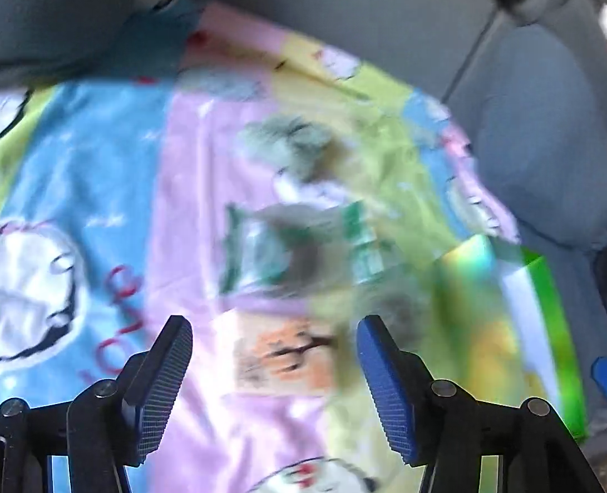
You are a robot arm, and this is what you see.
The z-distance from the camera to the bright cartoon-print blanket at (69, 198) is 203 mm.
The spot at (88, 95) sits 249 mm from the camera.
distance from the bright cartoon-print blanket at (69, 198) to the spot at (257, 26) is roughly 352 mm
Of the spot at (257, 26) and the spot at (161, 145), the more remote from the camera is the spot at (257, 26).
